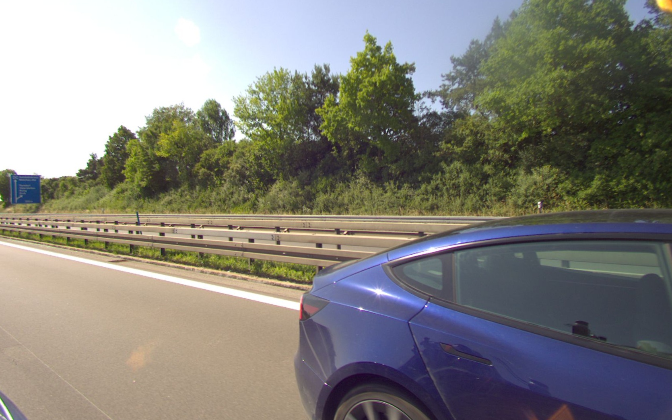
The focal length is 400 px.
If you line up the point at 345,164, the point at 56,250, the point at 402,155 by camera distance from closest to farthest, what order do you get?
1. the point at 56,250
2. the point at 402,155
3. the point at 345,164

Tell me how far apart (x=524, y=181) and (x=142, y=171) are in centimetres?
4732

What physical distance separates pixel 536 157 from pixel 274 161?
22099mm

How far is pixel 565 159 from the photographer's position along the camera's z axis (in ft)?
72.5

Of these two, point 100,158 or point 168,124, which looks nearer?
point 168,124

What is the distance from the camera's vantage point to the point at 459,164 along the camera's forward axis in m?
25.5

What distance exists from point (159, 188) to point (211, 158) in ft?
44.3

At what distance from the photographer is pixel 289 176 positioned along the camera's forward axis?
1425 inches

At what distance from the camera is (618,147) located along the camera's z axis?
65.5 ft

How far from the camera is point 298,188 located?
110 feet

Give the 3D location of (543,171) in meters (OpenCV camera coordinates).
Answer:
(11.22, -2.00, 22.13)

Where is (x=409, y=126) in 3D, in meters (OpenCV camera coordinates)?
(5.61, -6.29, 31.01)

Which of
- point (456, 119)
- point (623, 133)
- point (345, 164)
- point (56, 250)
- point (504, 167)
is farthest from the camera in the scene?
point (345, 164)

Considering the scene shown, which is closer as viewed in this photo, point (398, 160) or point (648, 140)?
point (648, 140)

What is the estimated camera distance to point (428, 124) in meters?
31.7

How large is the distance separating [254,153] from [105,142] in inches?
1607

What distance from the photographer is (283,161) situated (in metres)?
36.8

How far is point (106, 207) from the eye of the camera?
190 ft

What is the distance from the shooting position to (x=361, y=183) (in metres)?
30.4

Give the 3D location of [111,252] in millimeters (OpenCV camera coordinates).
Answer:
(-7462, 1347, 13061)

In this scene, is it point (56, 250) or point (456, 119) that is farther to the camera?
point (456, 119)

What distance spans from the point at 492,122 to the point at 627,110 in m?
7.17

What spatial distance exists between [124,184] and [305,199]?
43.6 m
